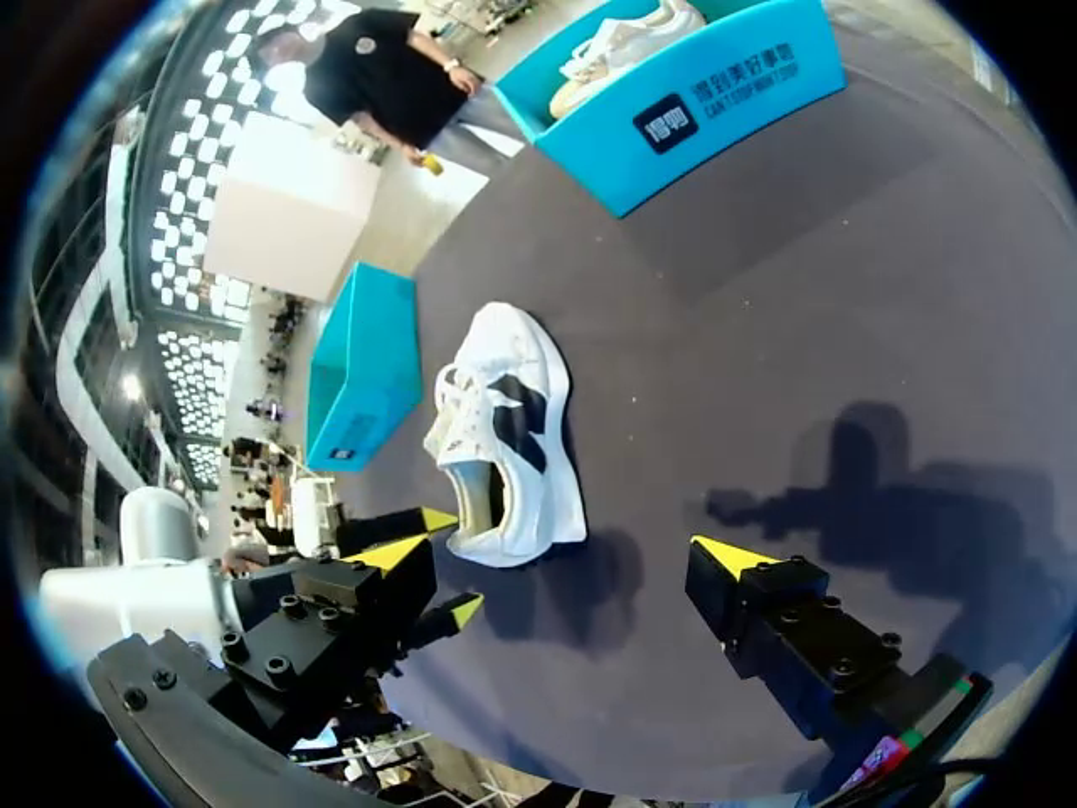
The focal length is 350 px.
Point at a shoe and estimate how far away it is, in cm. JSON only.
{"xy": [495, 441], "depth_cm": 29.5}
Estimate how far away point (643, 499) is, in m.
0.297
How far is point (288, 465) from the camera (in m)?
4.384
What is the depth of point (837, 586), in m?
0.179
